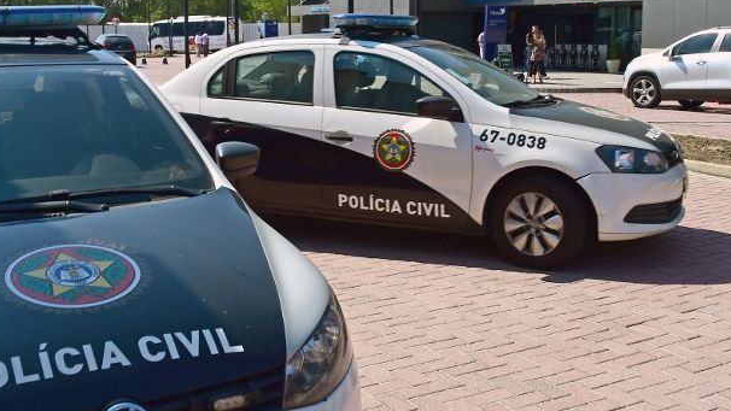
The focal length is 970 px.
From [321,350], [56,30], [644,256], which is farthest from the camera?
[644,256]

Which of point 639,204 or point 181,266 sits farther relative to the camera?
point 639,204

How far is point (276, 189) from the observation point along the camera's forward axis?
771cm

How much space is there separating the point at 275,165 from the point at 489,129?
1765 mm

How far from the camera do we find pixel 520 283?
6659 mm

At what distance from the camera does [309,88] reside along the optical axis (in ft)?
25.2

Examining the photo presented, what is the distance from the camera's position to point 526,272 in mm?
6931

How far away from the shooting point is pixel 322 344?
2.87 m

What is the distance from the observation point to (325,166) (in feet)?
24.7

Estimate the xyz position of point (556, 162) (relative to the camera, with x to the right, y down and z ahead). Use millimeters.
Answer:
(1328, -302, 6796)

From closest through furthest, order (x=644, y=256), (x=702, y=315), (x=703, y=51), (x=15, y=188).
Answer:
1. (x=15, y=188)
2. (x=702, y=315)
3. (x=644, y=256)
4. (x=703, y=51)

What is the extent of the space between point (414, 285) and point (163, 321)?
4.11 metres

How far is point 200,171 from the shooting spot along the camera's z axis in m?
3.79

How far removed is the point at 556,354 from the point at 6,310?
3373mm

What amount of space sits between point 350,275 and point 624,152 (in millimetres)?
2098

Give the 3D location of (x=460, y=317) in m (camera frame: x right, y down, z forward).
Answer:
(0.57, 0.68, 5.90)

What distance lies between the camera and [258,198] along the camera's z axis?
7.78 meters

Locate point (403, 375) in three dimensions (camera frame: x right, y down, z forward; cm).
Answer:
(19, 86, 494)

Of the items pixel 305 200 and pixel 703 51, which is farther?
pixel 703 51

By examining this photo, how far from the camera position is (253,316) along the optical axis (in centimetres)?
278

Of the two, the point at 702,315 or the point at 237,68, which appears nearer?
the point at 702,315

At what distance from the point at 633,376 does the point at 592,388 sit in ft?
0.97

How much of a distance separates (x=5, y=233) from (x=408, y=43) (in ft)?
16.4
